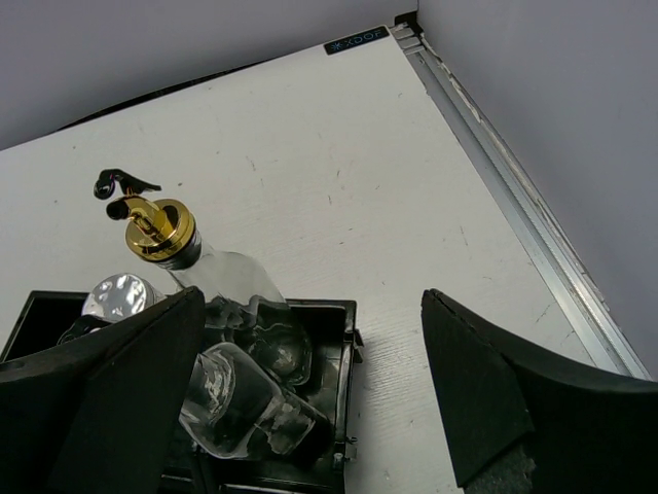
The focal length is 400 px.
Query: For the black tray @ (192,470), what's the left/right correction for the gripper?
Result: 4.3 in left
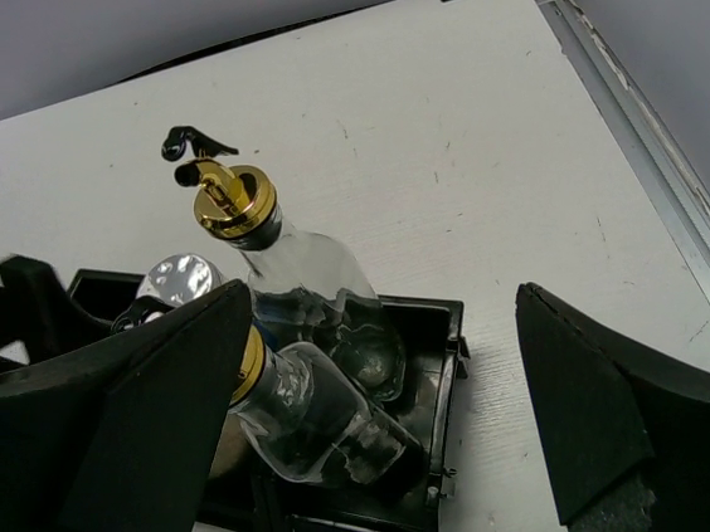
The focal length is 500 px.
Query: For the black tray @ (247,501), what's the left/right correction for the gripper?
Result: 4.3 in left
